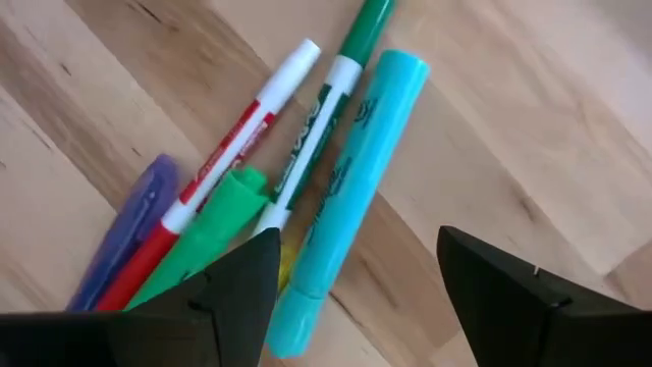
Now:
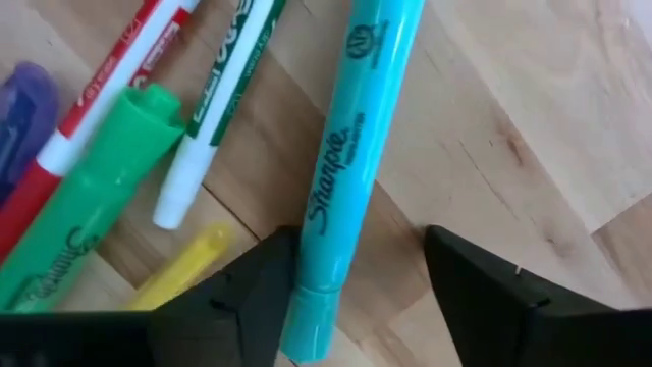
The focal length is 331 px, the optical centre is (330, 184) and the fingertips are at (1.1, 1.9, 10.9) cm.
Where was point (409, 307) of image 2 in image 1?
[446, 343]
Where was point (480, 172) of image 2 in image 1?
[500, 227]
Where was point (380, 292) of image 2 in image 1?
[422, 330]
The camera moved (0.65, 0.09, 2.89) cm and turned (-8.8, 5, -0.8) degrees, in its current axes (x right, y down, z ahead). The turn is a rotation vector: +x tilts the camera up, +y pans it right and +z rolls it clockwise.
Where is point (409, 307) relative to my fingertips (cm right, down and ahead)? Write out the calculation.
In image 1: (446, 343)
Lens distortion: small
Corrected for the turn = (446, 343) rotated by (8.8, -5, 0.8) degrees = (407, 282)
Shift in y = 282 - 307 = -25 px
Pixels from centre = 282 - 184 = 98 px
Depth = (focal length · move down - pixels from centre · move ahead) / shift = (331 · 0.09 - 98 · 2.89) / (-25) = (29.79 - 283.22) / (-25) = -253.43 / (-25) = 10.1 cm
Right of the camera = (x - centre x) · depth / focal length = (409 - 330) · 10.1 / 331 = 2.4 cm
Down from the camera = (y - centre y) · depth / focal length = (307 - 184) · 10.1 / 331 = 3.8 cm
From the fingertips = (right, down, depth) - fingertips = (2.4, 3.8, 10.1) - (1.1, 1.9, 10.9) = (1.3, 1.9, -0.8) cm
Between the fingers? maybe
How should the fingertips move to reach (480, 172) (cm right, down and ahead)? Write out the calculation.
In image 1: (500, 227)
Lens distortion: small
Corrected for the turn = (500, 227) rotated by (8.8, -5, 0.8) degrees = (463, 177)
Shift in x = 463 - 480 = -17 px
Pixels from centre = 463 - 330 = 133 px
Depth = (focal length · move right - pixels from centre · move ahead) / shift = (331 · 0.65 - 133 · 2.89) / (-17) = (215.15 - 384.37) / (-17) = -169.22 / (-17) = 10.0 cm
Right of the camera = (x - centre x) · depth / focal length = (480 - 330) · 10.0 / 331 = 4.5 cm
Down from the camera = (y - centre y) · depth / focal length = (172 - 184) · 10.0 / 331 = -0.4 cm
From the fingertips = (right, down, depth) - fingertips = (4.5, -0.4, 10.0) - (1.1, 1.9, 10.9) = (3.4, -2.3, -0.9) cm
Between the fingers? no
